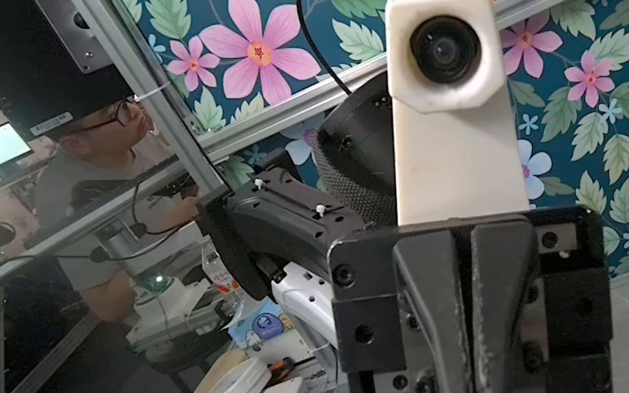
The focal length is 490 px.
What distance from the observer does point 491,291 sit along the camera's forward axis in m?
0.131

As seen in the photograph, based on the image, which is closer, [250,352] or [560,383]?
[560,383]

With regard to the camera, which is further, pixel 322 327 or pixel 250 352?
pixel 250 352

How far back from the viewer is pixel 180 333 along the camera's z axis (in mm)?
1343

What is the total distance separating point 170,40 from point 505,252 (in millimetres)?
642

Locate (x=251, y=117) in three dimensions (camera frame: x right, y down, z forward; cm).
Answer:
(-6.9, -9.6, 70.5)

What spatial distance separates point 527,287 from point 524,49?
0.554 m

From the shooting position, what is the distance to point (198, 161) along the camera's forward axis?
743mm

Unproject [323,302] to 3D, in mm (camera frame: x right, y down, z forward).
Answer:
(13, 93, 481)

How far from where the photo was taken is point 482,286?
0.436 ft

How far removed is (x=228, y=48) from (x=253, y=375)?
46.7 cm

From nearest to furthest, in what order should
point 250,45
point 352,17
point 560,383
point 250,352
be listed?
point 560,383, point 352,17, point 250,45, point 250,352

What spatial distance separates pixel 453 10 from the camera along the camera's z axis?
0.147m

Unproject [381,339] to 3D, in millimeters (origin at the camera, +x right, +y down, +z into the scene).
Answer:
(25, 48, 178)

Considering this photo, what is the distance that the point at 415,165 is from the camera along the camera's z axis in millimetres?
187

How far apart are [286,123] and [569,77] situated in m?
0.378

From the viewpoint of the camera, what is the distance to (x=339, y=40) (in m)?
0.663

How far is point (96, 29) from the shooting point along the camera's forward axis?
2.321 ft

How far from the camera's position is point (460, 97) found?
0.157 m

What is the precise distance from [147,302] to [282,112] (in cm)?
82.6

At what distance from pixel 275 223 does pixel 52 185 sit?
3.772 ft

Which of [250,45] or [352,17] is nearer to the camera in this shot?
[352,17]

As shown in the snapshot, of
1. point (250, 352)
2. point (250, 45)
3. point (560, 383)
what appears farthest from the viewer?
point (250, 352)
